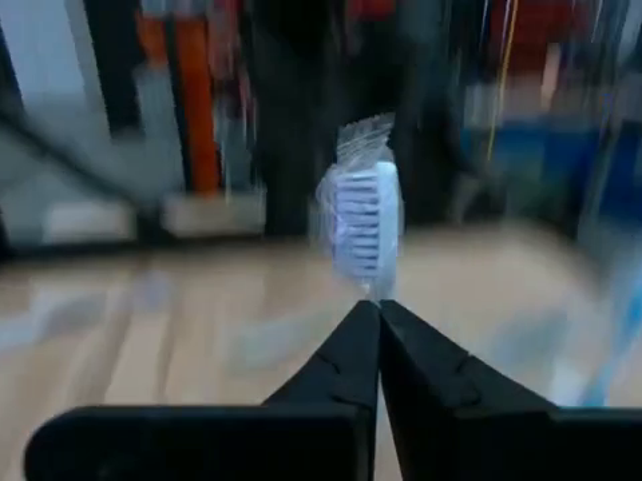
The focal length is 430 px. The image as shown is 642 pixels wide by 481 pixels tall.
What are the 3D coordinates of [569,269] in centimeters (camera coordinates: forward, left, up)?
(56.5, -33.2, -3.8)

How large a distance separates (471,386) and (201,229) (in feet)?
1.943

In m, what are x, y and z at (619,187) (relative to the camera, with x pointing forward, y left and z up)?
(2.687, -1.914, 0.339)

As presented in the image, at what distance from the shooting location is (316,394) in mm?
60

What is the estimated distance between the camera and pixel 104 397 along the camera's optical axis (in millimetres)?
364

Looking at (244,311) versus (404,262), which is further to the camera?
(404,262)

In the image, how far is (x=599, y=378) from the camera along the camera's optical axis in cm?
38.0

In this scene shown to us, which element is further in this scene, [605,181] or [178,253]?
[605,181]

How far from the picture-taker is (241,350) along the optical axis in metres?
0.419

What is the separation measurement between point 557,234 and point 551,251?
0.062m

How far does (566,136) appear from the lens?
280.8cm

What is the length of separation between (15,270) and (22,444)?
31.1cm

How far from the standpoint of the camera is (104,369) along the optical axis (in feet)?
1.298

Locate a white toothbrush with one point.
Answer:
(359, 227)

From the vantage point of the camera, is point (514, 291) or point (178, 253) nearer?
point (514, 291)

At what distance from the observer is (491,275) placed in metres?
0.546

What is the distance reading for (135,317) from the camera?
46.8cm

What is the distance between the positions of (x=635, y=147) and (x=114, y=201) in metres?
3.168
